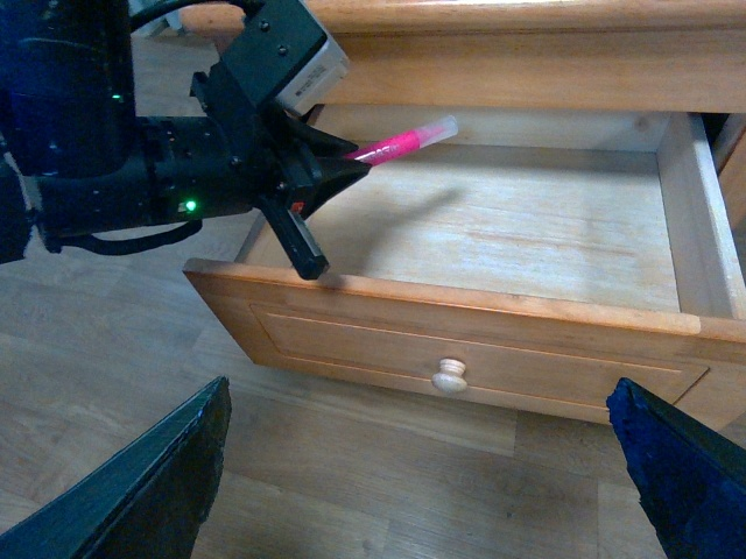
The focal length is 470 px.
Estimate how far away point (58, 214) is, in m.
0.212
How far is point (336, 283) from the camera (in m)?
0.284
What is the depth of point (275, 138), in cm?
24.5
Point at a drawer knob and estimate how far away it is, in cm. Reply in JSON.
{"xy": [449, 381], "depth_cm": 30.5}
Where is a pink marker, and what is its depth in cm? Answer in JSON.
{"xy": [423, 136], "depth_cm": 35.7}
